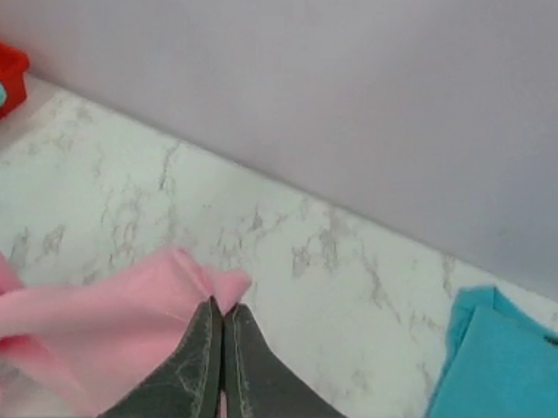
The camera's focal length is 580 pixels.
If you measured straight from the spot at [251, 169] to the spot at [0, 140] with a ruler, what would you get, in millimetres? 377 mm
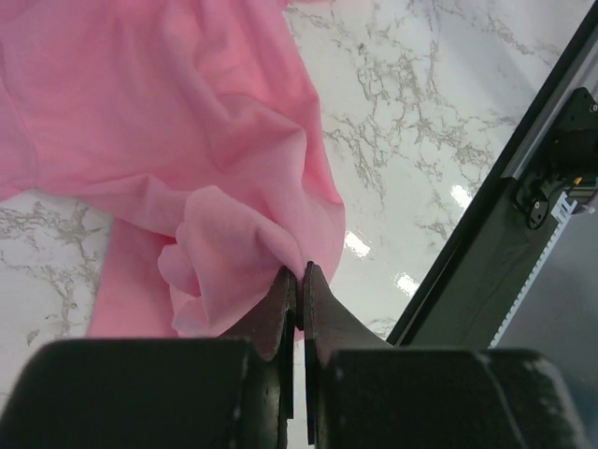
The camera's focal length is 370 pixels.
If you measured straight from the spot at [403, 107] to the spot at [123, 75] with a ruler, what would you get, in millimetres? 283 mm
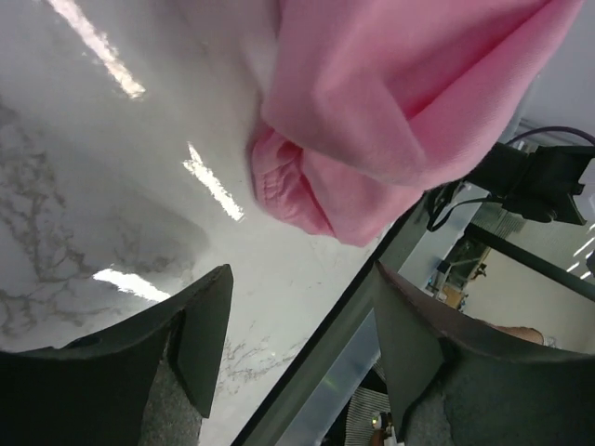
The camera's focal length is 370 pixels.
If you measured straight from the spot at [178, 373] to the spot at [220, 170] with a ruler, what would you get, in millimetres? 77 mm
